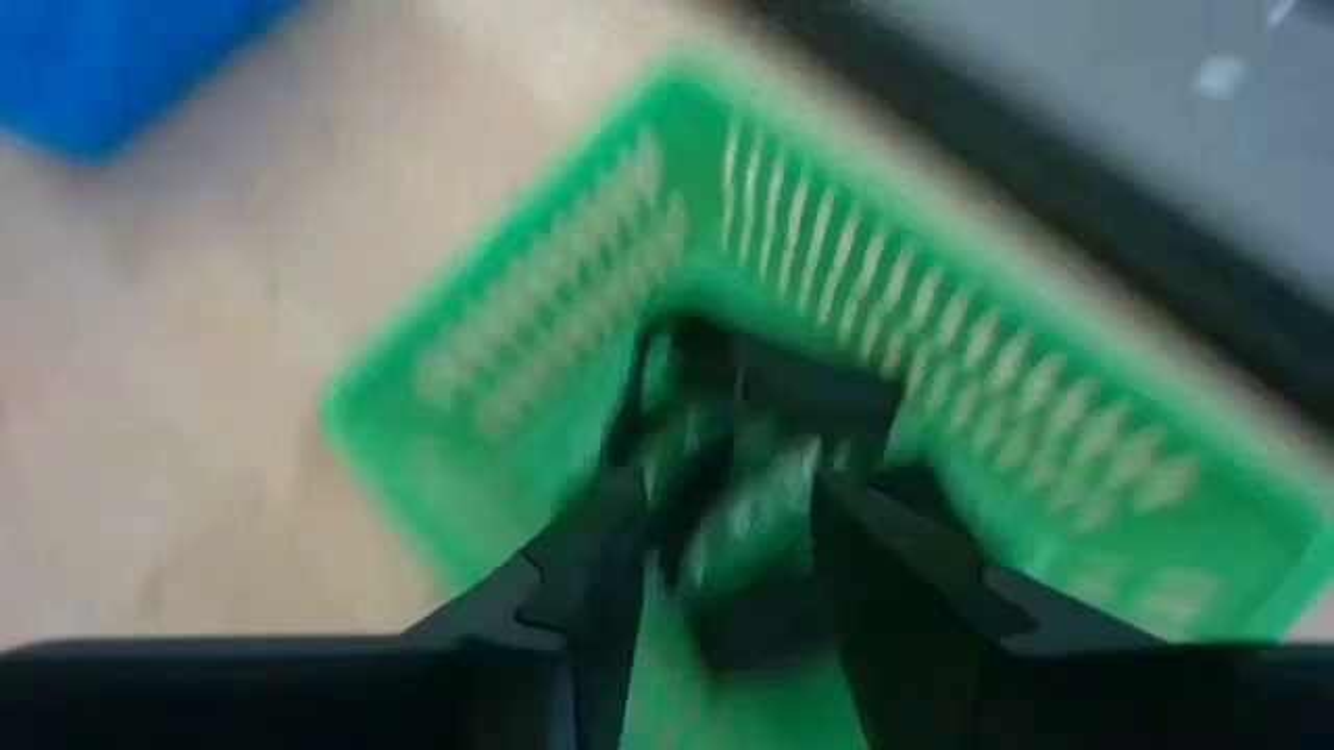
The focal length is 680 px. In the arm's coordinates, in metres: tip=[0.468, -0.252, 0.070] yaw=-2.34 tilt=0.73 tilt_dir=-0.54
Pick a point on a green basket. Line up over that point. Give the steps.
Green basket: pixel (705, 215)
Spot straight below the gripper: (762, 535)
Offset right in the image ≈ -0.011 m
Offset up in the image ≈ 0.084 m
Image right, in the arm's axes = (cos(yaw), sin(yaw)) = (cos(-2.34), sin(-2.34)) = (-0.696, -0.718)
Image up, in the arm's axes = (-sin(yaw), cos(yaw)) = (0.718, -0.696)
Move = offset right · image right + offset up · image up = -0.011 · (-0.696, -0.718) + 0.084 · (0.718, -0.696) = (0.068, -0.051) m
Target = tip + move = (0.468, -0.252) + (0.068, -0.051) = (0.536, -0.303) m
Length of the move = √(0.068² + (-0.051)²) = 0.085 m
Lined up before moving (within 0.02 m)? 0.085 ≥ 0.02, so no
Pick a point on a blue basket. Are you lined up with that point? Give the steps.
Blue basket: pixel (105, 59)
Spot straight below the gripper: (762, 535)
Offset right in the image ≈ -0.205 m
Offset up in the image ≈ 0.152 m
Image right, in the arm's axes = (cos(yaw), sin(yaw)) = (cos(-2.34), sin(-2.34)) = (-0.696, -0.718)
Image up, in the arm's axes = (-sin(yaw), cos(yaw)) = (0.718, -0.696)
Move = offset right · image right + offset up · image up = -0.205 · (-0.696, -0.718) + 0.152 · (0.718, -0.696) = (0.252, 0.041) m
Target = tip + move = (0.468, -0.252) + (0.252, 0.041) = (0.720, -0.211) m
Length of the move = √(0.252² + 0.041²) = 0.255 m
Lined up (within 0.02 m)? 0.255 ≥ 0.02, so no
